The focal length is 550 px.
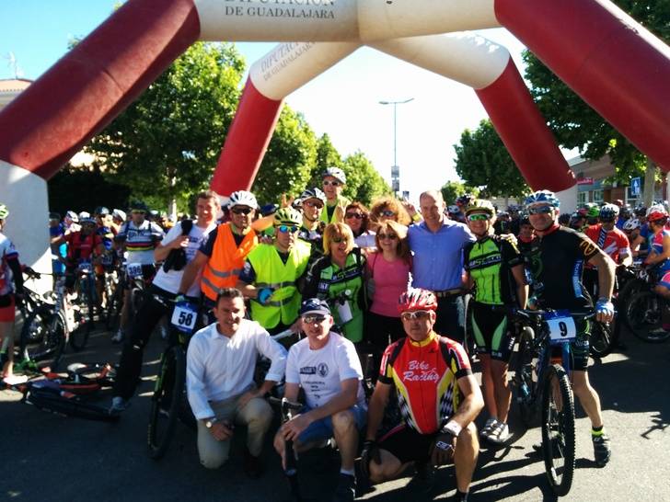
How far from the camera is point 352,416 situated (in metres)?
3.64

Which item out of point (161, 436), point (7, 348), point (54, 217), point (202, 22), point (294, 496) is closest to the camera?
point (294, 496)

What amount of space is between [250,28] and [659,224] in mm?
6780

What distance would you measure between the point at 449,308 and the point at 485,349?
460mm

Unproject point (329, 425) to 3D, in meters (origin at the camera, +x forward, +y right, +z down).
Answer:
(3.78, -0.03, 1.20)

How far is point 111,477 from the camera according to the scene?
385cm

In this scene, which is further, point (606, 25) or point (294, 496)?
point (606, 25)

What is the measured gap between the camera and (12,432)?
15.2ft

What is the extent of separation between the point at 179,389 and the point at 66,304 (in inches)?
160

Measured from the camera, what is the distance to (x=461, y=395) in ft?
11.6

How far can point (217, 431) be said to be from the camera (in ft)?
12.1

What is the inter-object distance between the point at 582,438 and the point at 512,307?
47.2 inches

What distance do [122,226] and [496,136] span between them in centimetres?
3567

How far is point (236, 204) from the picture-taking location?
475 centimetres

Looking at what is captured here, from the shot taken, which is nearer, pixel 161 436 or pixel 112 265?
pixel 161 436

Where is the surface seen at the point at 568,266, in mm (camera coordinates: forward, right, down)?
(4121, 1757, 114)

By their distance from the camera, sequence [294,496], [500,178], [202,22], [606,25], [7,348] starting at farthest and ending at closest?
[500,178] > [202,22] > [606,25] > [7,348] > [294,496]

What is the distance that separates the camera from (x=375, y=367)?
5.01m

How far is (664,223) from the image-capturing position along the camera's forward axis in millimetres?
7621

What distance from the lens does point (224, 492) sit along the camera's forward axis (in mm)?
3658

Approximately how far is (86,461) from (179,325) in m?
1.23

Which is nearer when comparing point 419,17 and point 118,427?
point 118,427

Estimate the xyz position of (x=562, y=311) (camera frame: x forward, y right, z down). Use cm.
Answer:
(398, 166, 44)
